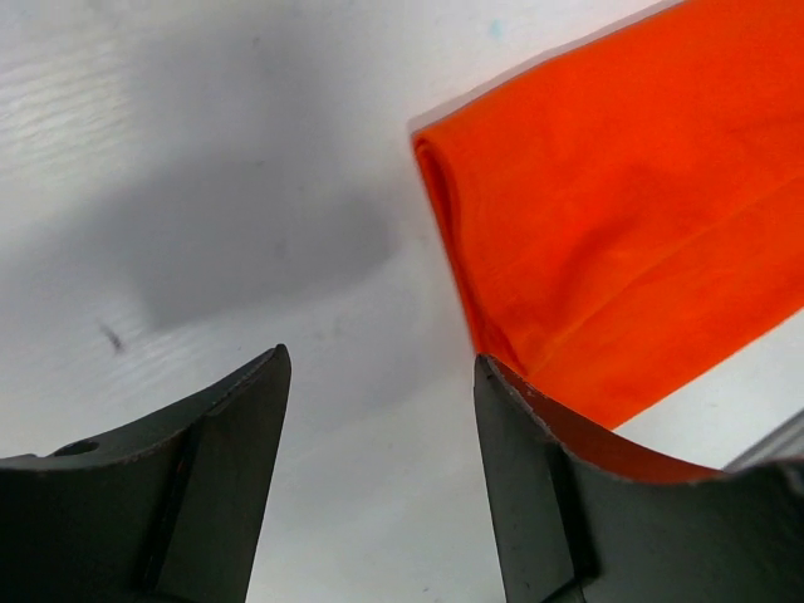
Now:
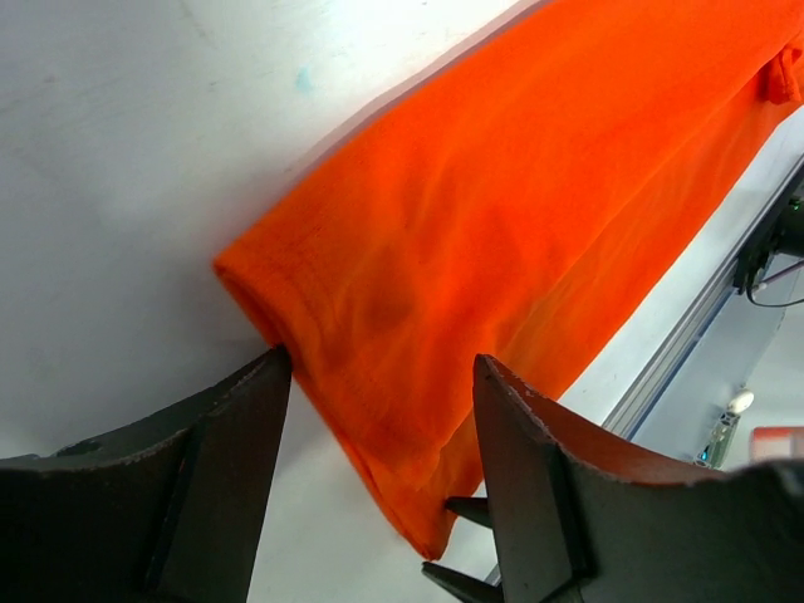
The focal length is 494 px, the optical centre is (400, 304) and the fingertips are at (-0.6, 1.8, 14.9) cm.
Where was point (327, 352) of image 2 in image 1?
[476, 236]
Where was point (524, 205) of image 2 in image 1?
[660, 167]
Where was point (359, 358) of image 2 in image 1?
[499, 251]
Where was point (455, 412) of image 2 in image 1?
[570, 318]
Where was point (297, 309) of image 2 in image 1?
[466, 184]
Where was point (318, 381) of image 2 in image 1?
[466, 250]
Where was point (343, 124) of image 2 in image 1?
[518, 66]
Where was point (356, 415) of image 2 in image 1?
[488, 295]
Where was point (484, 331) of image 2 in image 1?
[606, 261]
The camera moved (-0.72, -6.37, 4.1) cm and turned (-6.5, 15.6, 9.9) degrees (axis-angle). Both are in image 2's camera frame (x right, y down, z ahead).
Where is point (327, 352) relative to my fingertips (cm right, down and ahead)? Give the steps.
Match in image 1: (476, 236)
Lens distortion: small
With the camera's turn undone = (476, 236) rotated by (6.5, -15.6, -9.9) degrees = (323, 177)
Shift in y = 177 - 352 = -175 px
Pixels from centre = 177 - 304 = -127 px
Depth = (focal length × move down - pixels from centre × move ahead) / shift = (494 × (-6.37) - (-127) × 4.1) / (-175) = (-3146.78 - (-520.7)) / (-175) = -2626.08 / (-175) = 15.0 cm
Right of the camera = (x - centre x) × depth / focal length = (327 - 400) × 15.0 / 494 = -2.2 cm
Down from the camera = (y - centre y) × depth / focal length = (352 - 304) × 15.0 / 494 = 1.5 cm
From the fingertips = (right, down, depth) - fingertips = (-2.2, 1.5, 15.0) - (-0.6, 1.8, 14.9) = (-1.6, -0.3, 0.1) cm
Between the fingers? yes
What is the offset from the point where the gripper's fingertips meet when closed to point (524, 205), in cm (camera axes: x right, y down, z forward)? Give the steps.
Match in image 1: (660, 167)
Lens distortion: small
With the camera's turn undone = (660, 167) rotated by (6.5, -15.6, -9.9) degrees = (484, 90)
Shift in y = 90 - 205 = -115 px
Pixels from centre = 90 - 304 = -214 px
Depth = (focal length × move down - pixels from centre × move ahead) / shift = (494 × (-6.37) - (-214) × 4.1) / (-115) = (-3146.78 - (-877.4)) / (-115) = -2269.38 / (-115) = 19.7 cm
Right of the camera = (x - centre x) × depth / focal length = (524 - 400) × 19.7 / 494 = 4.9 cm
Down from the camera = (y - centre y) × depth / focal length = (205 - 304) × 19.7 / 494 = -3.9 cm
From the fingertips = (right, down, depth) - fingertips = (4.9, -3.9, 19.7) - (-0.6, 1.8, 14.9) = (5.5, -5.7, 4.8) cm
Between the fingers? no
